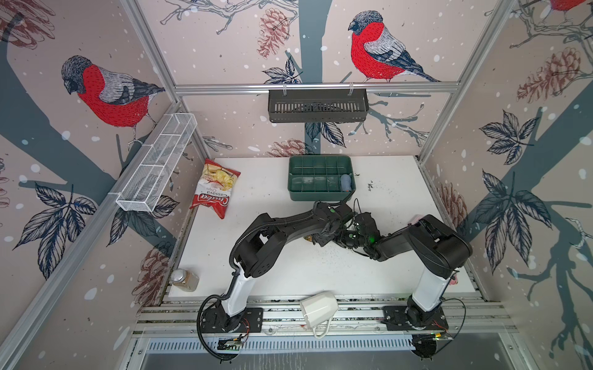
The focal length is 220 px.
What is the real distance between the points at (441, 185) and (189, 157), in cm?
124.6
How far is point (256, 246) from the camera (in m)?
0.526
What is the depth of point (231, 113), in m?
1.059
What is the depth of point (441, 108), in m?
1.038
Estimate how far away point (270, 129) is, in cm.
113.1
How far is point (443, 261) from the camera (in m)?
0.480
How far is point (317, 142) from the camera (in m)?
1.202
